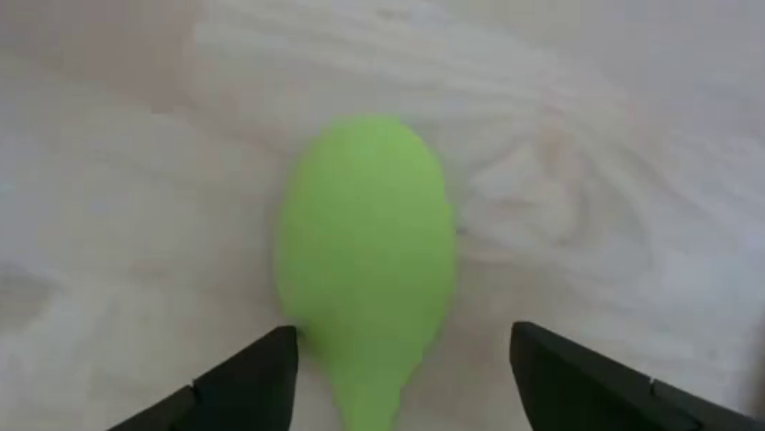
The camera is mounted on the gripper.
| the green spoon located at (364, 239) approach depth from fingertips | 1.4 cm |
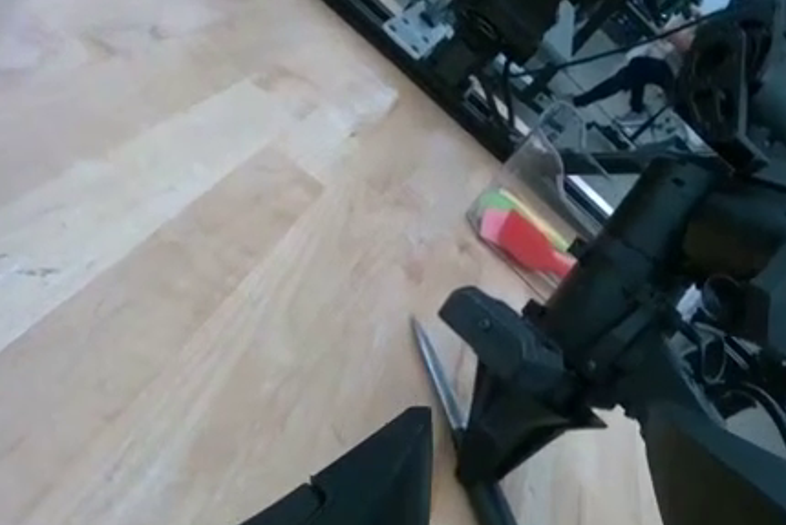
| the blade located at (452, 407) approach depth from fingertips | 23.5 cm |
